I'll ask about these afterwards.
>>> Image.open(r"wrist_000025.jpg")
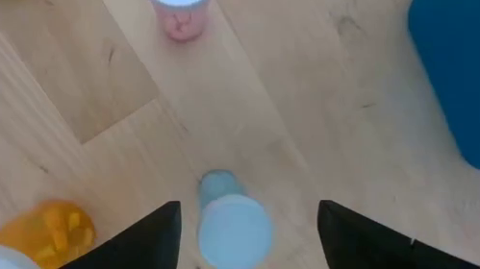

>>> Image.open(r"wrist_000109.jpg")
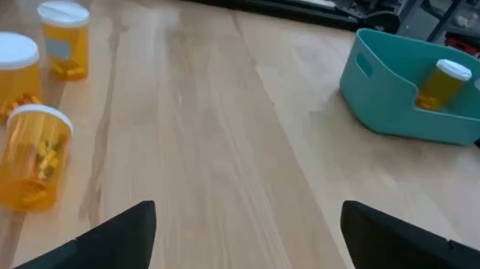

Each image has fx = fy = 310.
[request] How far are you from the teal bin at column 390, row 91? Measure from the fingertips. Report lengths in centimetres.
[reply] That's about 31.3 cm.
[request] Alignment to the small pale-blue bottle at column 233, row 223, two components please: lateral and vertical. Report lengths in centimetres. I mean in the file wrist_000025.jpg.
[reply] 0.6 cm left and 0.2 cm down, roughly.
